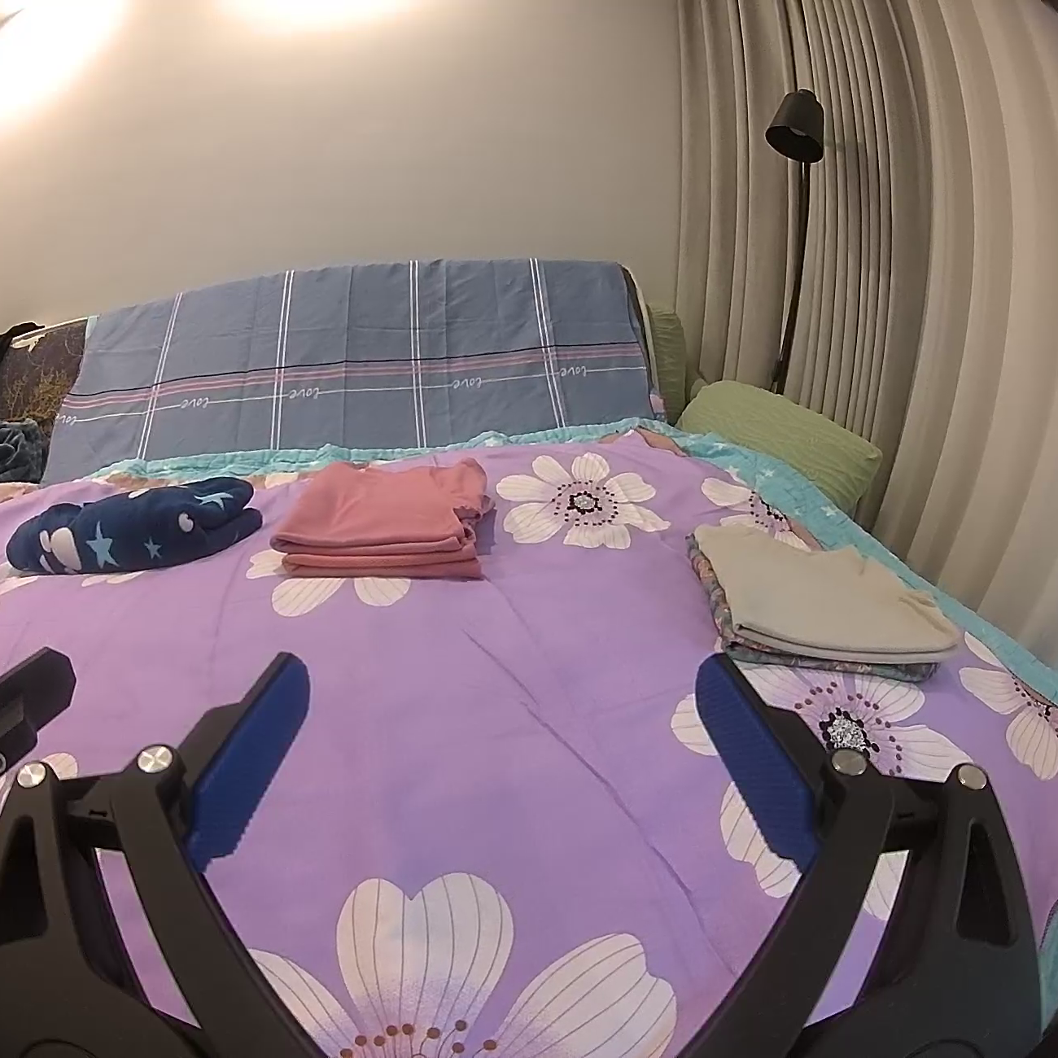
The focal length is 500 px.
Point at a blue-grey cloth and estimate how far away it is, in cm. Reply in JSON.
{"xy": [420, 354], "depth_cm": 108.6}
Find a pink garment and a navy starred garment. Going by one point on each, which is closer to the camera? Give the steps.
Pink garment: at (357, 519), depth ≈ 53.2 cm
Navy starred garment: at (176, 523), depth ≈ 47.4 cm
Compare the depths: 47.4 < 53.2
Closer to the camera: navy starred garment
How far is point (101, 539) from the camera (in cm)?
47.2
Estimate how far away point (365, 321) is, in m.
1.061
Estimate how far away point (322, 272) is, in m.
1.053
